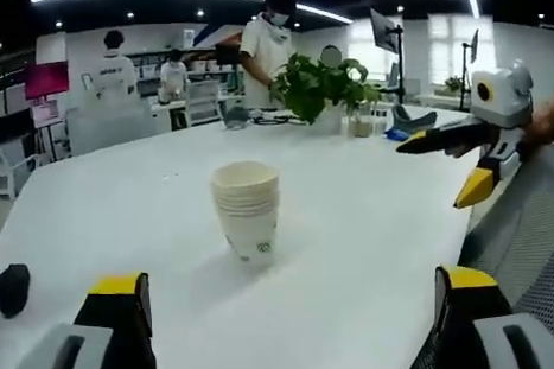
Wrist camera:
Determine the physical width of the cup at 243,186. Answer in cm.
My estimate is 6 centimeters.
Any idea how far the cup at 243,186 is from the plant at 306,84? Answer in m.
~0.66 meters
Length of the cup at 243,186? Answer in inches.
About 5 inches.
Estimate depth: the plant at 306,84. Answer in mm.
820 millimeters, roughly.
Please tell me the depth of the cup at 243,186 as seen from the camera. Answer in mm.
Somewhere near 229 millimeters.
